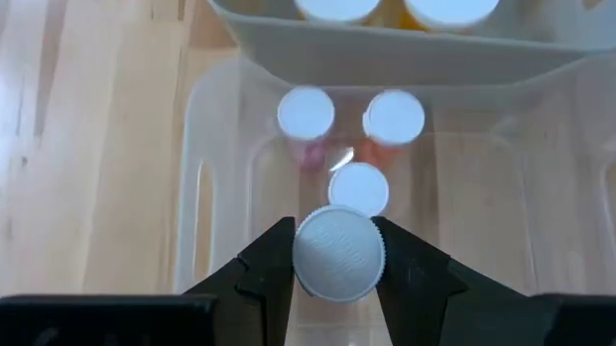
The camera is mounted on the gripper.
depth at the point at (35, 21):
23.6 cm.
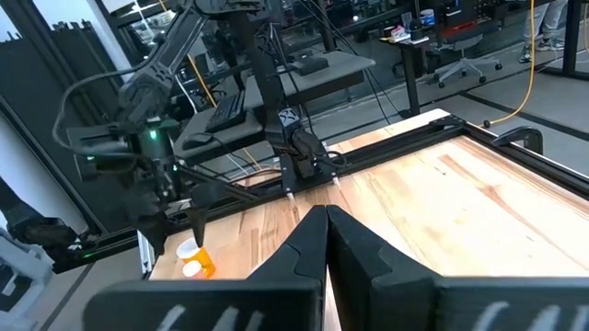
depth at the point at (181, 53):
46.8 cm.
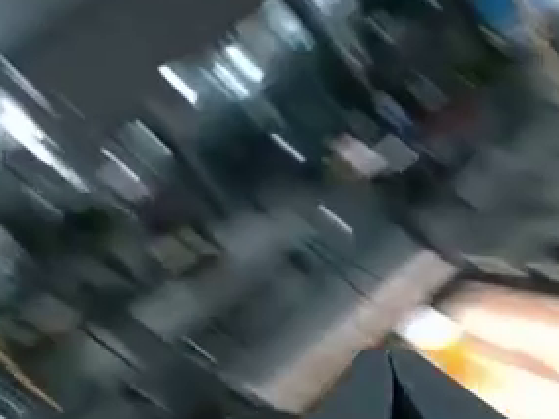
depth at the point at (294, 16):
356.2 cm.
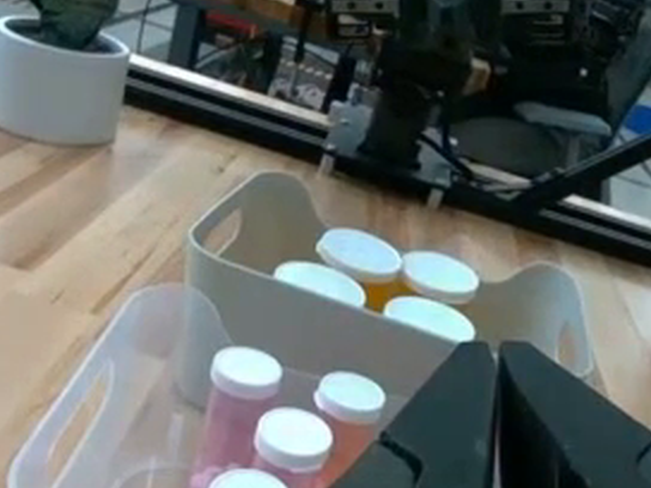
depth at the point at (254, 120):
76.8 cm.
